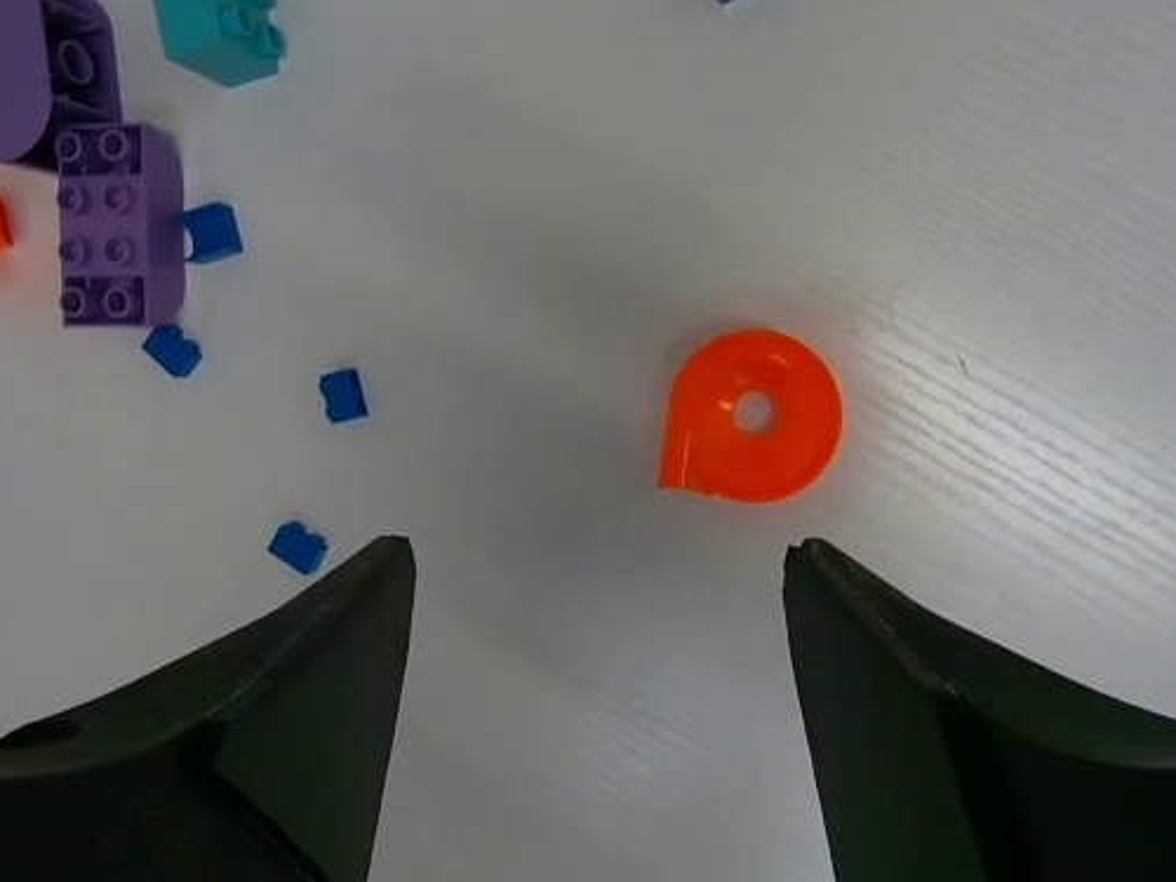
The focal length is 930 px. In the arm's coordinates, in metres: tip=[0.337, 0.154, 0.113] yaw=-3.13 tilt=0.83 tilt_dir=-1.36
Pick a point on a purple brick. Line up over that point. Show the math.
Purple brick: at (24, 48)
Where the gripper would land: (687, 481)
Offset right in the image ≈ -0.196 m
Offset up in the image ≈ 0.128 m
Image right, in the arm's axes = (cos(yaw), sin(yaw)) = (cos(-3.13), sin(-3.13)) = (-1.000, -0.012)
Image up, in the arm's axes = (-sin(yaw), cos(yaw)) = (0.012, -1.000)
Move = offset right × image right + offset up × image up = -0.196 × (-1.000, -0.012) + 0.128 × (0.012, -1.000) = (0.198, -0.126) m
Target = tip + move = (0.337, 0.154) + (0.198, -0.126) = (0.535, 0.028) m
Distance to move = √(0.198² + (-0.126)²) = 0.235 m
Already lined up (within 0.02 m)? 0.235 ≥ 0.02, so no
